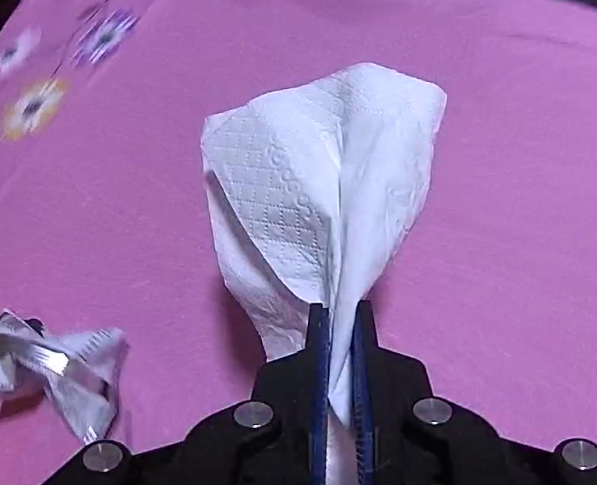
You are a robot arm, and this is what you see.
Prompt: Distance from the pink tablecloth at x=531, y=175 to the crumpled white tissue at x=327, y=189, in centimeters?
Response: 14.9 centimeters

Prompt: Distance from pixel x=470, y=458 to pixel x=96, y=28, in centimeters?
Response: 43.0 centimeters

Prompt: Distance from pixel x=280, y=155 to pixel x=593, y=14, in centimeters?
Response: 27.3 centimeters

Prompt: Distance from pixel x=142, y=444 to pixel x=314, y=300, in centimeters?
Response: 12.5 centimeters

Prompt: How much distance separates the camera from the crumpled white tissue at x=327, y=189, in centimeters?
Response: Estimated at 13.1 centimeters.

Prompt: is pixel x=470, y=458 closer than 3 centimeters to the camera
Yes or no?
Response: no

